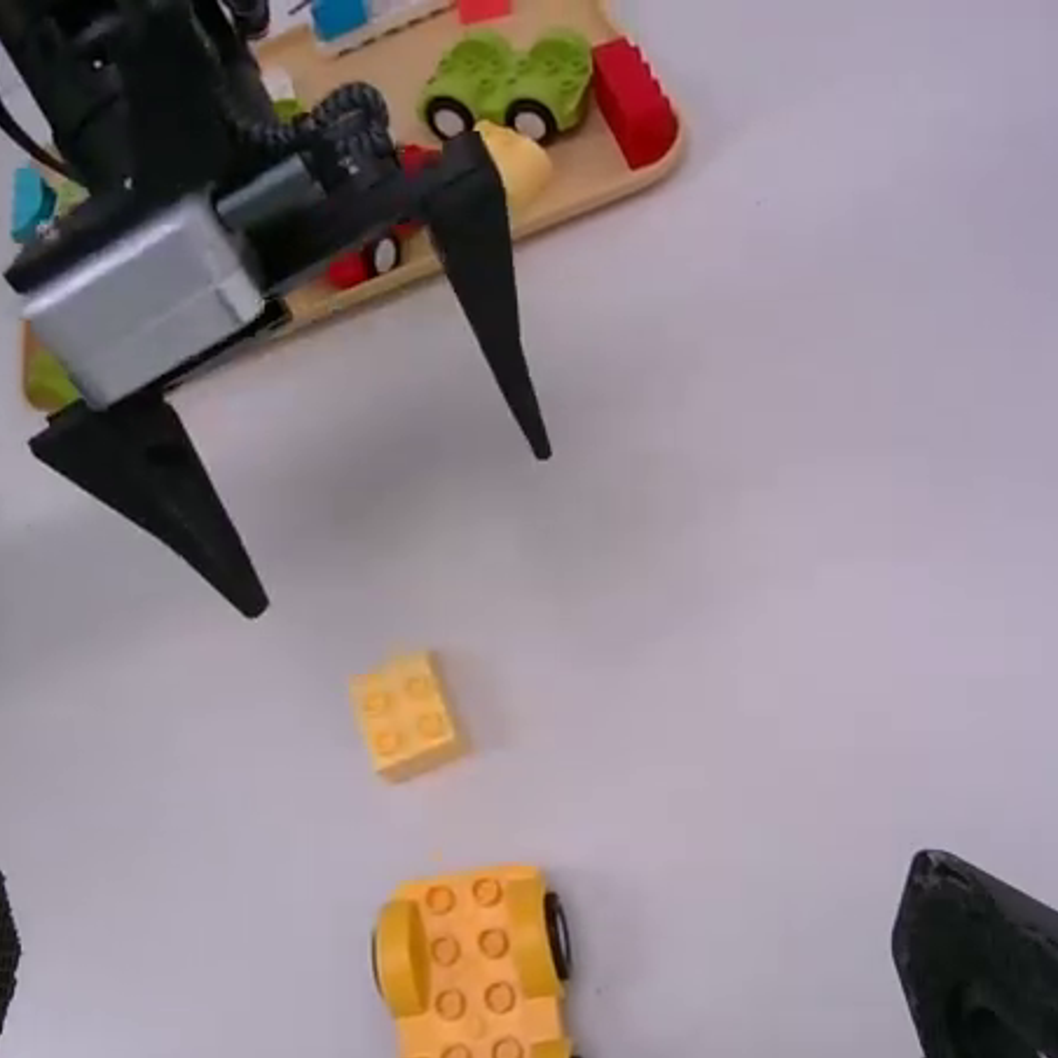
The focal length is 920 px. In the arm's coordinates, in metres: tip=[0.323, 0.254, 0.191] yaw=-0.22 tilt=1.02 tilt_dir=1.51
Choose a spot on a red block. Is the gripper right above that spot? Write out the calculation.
Red block: pixel (635, 106)
Spot straight below the gripper: (641, 1053)
Offset right in the picture ≈ 0.046 m
Offset up in the picture ≈ 0.406 m
Picture right, in the arm's axes = (cos(yaw), sin(yaw)) = (cos(-0.22), sin(-0.22)) = (0.976, -0.218)
Picture up, in the arm's axes = (-sin(yaw), cos(yaw)) = (0.218, 0.976)
Move = offset right * picture right + offset up * picture up = 0.046 * (0.976, -0.218) + 0.406 * (0.218, 0.976) = (0.133, 0.386) m
Goal = tip + move = (0.323, 0.254) + (0.133, 0.386) = (0.456, 0.640) m
Length of the move = sqrt(0.133^2 + 0.386^2) = 0.408 m
Lined up (within 0.02 m)? 0.408 >= 0.02, so no
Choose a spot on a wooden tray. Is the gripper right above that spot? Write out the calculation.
Wooden tray: pixel (616, 193)
Spot straight below the gripper: (641, 1053)
Offset right in the picture ≈ 0.031 m (measured in the arm's xy plane; from this camera angle, the point appears left of the landing spot)
Offset up in the picture ≈ 0.379 m
Picture right, in the arm's axes = (cos(yaw), sin(yaw)) = (cos(-0.22), sin(-0.22)) = (0.976, -0.218)
Picture up, in the arm's axes = (-sin(yaw), cos(yaw)) = (0.218, 0.976)
Move = offset right * picture right + offset up * picture up = 0.031 * (0.976, -0.218) + 0.379 * (0.218, 0.976) = (0.113, 0.363) m
Goal = tip + move = (0.323, 0.254) + (0.113, 0.363) = (0.436, 0.617) m
Length of the move = sqrt(0.113^2 + 0.363^2) = 0.380 m
Lined up (within 0.02 m)? 0.380 >= 0.02, so no
